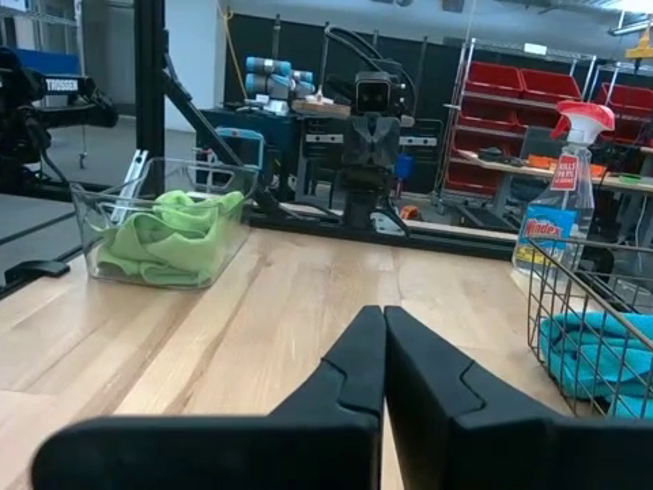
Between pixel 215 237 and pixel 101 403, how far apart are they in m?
0.226

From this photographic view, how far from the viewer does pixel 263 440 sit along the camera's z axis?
0.114 ft

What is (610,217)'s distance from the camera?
11.796ft

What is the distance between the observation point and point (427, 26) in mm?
3873

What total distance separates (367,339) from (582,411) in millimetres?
391

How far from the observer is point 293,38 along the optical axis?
3757 millimetres

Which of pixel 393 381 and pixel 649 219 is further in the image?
pixel 649 219

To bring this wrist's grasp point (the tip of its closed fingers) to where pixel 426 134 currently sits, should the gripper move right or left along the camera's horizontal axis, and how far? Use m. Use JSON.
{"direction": "right", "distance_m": 0.124}

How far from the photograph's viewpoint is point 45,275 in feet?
1.677

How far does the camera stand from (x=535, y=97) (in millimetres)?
3644

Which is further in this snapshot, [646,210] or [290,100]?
[646,210]

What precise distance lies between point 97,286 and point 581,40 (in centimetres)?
451.8

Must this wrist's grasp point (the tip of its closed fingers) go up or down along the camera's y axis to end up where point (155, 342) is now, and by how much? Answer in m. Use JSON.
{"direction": "down", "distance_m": 0.071}

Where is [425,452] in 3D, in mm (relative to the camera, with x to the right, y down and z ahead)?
(16, 33, 70)

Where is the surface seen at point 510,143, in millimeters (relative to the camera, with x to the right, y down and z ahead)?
(1581, -869, 3712)

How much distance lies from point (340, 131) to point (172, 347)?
35.0cm

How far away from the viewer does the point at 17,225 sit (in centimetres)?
296.0

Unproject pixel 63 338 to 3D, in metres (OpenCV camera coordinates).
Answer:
(-0.237, 0.084, 0.402)

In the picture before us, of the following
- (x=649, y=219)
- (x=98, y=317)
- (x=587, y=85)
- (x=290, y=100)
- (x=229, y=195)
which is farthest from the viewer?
(x=587, y=85)

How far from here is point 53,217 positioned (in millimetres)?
3188

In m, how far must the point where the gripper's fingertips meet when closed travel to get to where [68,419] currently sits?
0.300

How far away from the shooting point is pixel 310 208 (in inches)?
34.74

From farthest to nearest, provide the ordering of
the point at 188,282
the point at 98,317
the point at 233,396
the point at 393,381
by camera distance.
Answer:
the point at 188,282
the point at 98,317
the point at 233,396
the point at 393,381

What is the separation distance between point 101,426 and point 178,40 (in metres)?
4.016

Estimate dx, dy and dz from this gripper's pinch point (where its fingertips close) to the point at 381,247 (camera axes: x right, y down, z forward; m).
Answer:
(0.080, -0.016, 0.641)

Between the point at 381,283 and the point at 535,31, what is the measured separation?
4130 millimetres

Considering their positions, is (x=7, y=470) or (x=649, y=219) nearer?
(x=7, y=470)
